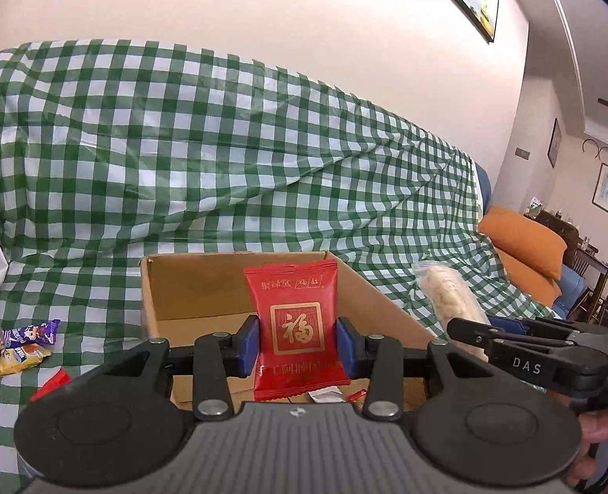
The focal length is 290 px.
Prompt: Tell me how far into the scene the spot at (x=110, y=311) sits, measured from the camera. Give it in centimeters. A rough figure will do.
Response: 35 cm

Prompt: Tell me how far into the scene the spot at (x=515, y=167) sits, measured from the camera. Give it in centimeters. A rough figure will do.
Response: 238 cm

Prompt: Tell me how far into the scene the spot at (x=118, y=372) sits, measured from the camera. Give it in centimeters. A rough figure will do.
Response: 7 cm

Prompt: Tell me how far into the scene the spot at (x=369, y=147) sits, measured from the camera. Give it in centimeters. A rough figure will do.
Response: 75 cm

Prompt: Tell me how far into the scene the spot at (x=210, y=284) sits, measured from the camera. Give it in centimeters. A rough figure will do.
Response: 37 cm

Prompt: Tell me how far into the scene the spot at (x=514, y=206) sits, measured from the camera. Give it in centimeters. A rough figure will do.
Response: 243 cm

